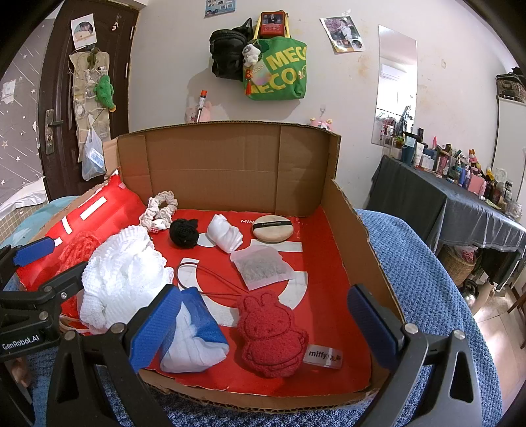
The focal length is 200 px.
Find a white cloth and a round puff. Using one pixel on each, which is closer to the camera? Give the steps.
White cloth: pixel (225, 233), depth ≈ 23.5 cm
Round puff: pixel (273, 227), depth ≈ 26.5 cm
Compare the depths: 23.5 < 26.5
Closer: white cloth
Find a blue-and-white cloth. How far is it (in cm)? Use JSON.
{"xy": [194, 338], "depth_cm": 11.9}
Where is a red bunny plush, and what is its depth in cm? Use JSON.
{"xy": [271, 332], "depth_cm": 12.0}
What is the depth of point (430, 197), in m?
0.587
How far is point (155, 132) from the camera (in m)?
0.254
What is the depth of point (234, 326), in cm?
15.0
